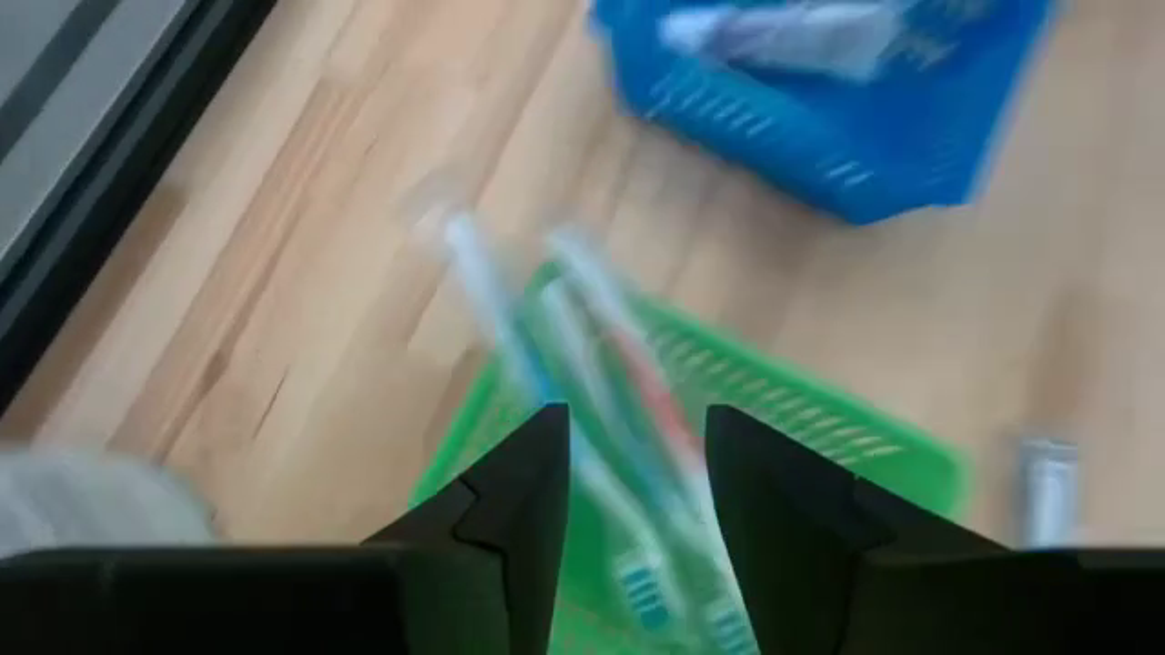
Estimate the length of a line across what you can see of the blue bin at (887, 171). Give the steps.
True size ≈ 14.3 cm
Edge pixels: (632, 111), (1002, 111)
Size in the image = 1002 - 632 = 370 px
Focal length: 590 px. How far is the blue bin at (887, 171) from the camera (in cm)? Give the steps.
Distance from the camera = focal length * true size / size in the image = 590 * 14.3 / 370 = 22.8 cm
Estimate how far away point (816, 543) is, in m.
0.07
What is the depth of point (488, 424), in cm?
18.6
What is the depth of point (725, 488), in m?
0.09
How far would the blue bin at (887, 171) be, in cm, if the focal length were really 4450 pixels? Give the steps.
Distance from the camera = focal length * true size / size in the image = 4450 * 14.3 / 370 = 172.0 cm
